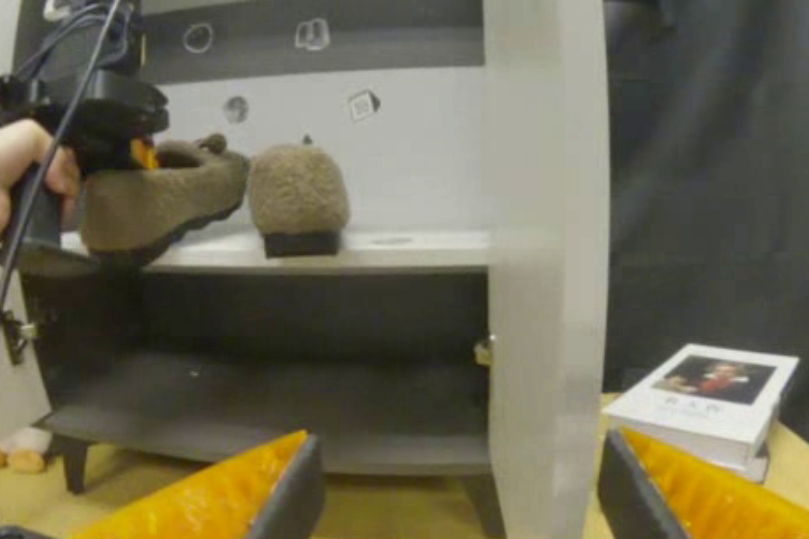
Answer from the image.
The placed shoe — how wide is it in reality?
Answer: ~6.8cm
